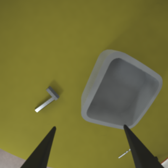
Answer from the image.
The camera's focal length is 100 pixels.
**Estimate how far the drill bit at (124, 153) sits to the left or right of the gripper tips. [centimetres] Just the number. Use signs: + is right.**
+10.2

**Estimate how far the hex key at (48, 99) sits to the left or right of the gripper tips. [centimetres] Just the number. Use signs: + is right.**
-6.3

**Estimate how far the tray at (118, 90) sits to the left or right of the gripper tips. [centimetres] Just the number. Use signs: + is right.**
+4.6

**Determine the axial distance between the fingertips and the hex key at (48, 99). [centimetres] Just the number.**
4.1

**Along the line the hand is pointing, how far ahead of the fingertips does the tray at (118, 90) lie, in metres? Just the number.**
0.051

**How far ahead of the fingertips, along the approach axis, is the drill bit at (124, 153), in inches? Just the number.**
2.2

